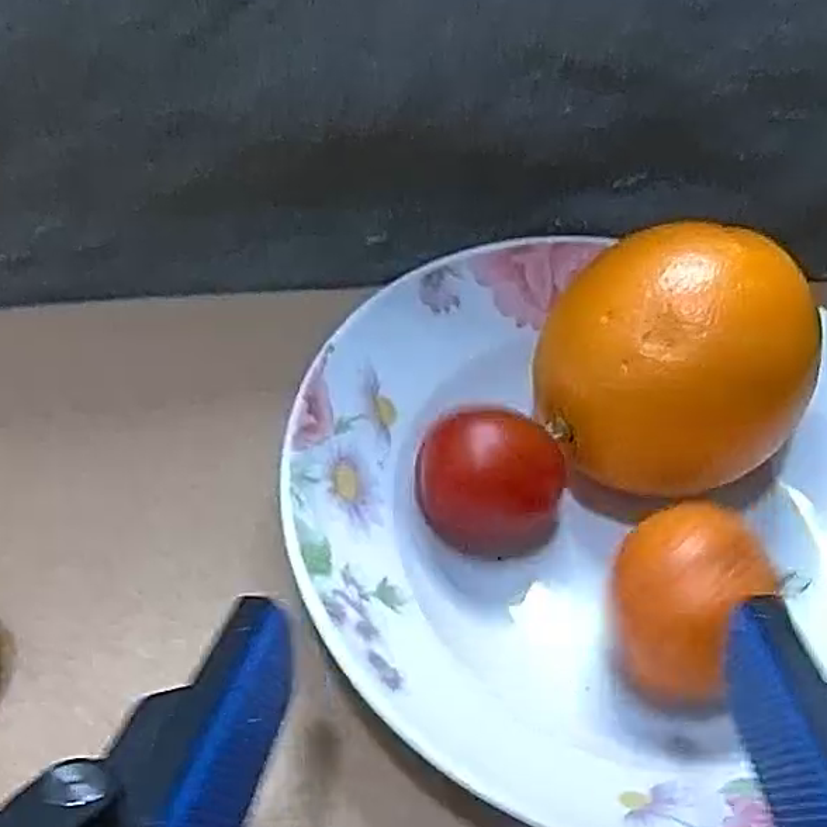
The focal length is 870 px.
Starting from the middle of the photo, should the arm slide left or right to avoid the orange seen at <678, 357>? left
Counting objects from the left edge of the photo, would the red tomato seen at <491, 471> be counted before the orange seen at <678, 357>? yes
